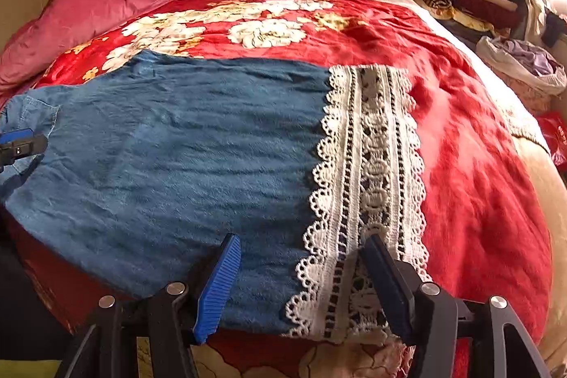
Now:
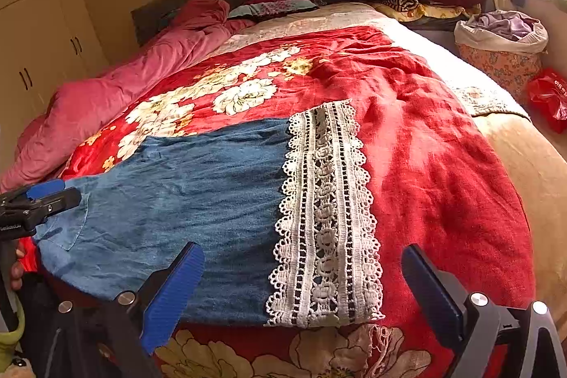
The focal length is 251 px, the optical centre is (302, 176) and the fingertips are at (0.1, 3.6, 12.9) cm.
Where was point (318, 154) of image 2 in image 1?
[368, 120]
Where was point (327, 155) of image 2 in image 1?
[380, 125]
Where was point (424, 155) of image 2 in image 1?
[469, 158]
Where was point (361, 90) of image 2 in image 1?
[407, 66]
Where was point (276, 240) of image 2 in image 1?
[307, 219]
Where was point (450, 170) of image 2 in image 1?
[492, 182]
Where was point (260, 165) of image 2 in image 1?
[289, 111]
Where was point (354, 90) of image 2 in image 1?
[401, 63]
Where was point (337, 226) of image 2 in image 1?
[389, 222]
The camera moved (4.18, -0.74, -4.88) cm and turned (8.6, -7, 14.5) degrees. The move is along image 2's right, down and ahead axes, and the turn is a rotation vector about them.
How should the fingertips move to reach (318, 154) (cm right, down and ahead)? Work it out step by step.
Match in image 1: (368, 120)
Lens distortion: small
Without the rotation = (368, 120) rotated by (-8.6, 7, -14.5) degrees = (388, 138)
Disparity in x = 388 − 318 = 70 px
Pixels from centre = 388 − 302 = 86 px
Depth = (focal length × move right − pixels from centre × move ahead) / disparity = (251 × 4.18 − 86 × (-4.88)) / 70 = (1049.18 − (-419.68)) / 70 = 1468.86 / 70 = 21.0 cm
Right of the camera = (x − centre x) × depth / focal length = (318 − 302) × 21.0 / 251 = 1.3 cm
Down from the camera = (y − centre y) × depth / focal length = (154 − 176) × 21.0 / 251 = -1.8 cm
Offset = (right, down, depth) − fingertips = (1.3, -1.8, 21.0) − (0.1, 3.6, 12.9) = (1.2, -5.4, 8.1) cm
Would closing now pinch that exact spot? no
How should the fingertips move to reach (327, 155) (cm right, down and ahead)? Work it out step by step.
Match in image 1: (380, 125)
Lens distortion: small
Without the rotation = (380, 125) rotated by (-8.6, 7, -14.5) degrees = (401, 140)
Disparity in x = 401 − 327 = 74 px
Pixels from centre = 401 − 302 = 99 px
Depth = (focal length × move right − pixels from centre × move ahead) / disparity = (251 × 4.18 − 99 × (-4.88)) / 74 = (1049.18 − (-483.12)) / 74 = 1532.3 / 74 = 20.7 cm
Right of the camera = (x − centre x) × depth / focal length = (327 − 302) × 20.7 / 251 = 2.1 cm
Down from the camera = (y − centre y) × depth / focal length = (155 − 176) × 20.7 / 251 = -1.7 cm
Offset = (right, down, depth) − fingertips = (2.1, -1.7, 20.7) − (0.1, 3.6, 12.9) = (2.0, -5.3, 7.8) cm
Would closing now pinch that exact spot? no
